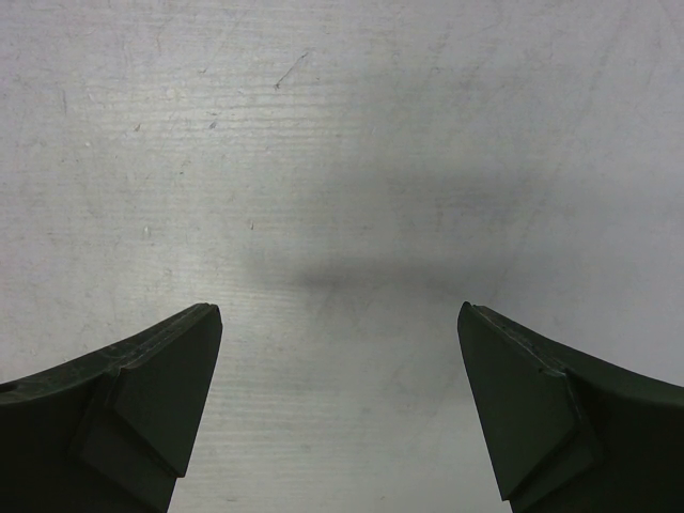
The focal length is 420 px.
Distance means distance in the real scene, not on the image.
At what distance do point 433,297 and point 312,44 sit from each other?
0.456 feet

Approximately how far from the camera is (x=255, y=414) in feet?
0.773

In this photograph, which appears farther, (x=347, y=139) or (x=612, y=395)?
(x=347, y=139)

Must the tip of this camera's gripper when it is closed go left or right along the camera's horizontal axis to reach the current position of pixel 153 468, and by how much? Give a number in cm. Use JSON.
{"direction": "left", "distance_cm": 4.0}

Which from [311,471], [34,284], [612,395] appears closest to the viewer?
[612,395]

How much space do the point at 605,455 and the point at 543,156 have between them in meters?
0.174

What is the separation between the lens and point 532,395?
9.1cm

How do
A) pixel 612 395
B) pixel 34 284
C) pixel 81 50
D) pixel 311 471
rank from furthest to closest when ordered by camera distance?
pixel 311 471 → pixel 34 284 → pixel 81 50 → pixel 612 395

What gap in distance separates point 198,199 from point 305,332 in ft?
0.290

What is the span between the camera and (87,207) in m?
0.210

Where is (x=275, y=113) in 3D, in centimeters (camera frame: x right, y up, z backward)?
(-3.1, 6.8, -20.2)

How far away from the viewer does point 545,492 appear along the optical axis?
0.086 meters

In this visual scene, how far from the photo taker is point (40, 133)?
20.2 centimetres

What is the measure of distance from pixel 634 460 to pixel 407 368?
17.4 centimetres

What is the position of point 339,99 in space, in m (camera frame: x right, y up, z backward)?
(0.000, 0.074, -0.201)

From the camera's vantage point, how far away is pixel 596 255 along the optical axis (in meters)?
0.219

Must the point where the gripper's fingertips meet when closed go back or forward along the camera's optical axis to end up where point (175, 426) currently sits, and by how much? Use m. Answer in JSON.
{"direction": "back", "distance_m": 0.040}

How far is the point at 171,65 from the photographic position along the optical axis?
19.7cm

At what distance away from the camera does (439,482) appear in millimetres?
246

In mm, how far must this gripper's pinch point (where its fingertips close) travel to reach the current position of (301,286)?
73

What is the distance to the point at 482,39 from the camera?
196mm

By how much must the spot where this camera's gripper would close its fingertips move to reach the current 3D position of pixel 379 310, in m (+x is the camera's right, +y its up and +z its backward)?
(0.024, -0.011, -0.075)

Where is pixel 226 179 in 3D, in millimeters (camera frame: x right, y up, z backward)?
(-56, 38, -208)

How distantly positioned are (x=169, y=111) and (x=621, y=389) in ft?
0.675

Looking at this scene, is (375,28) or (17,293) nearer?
(375,28)

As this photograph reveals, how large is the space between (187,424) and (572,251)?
0.199 metres
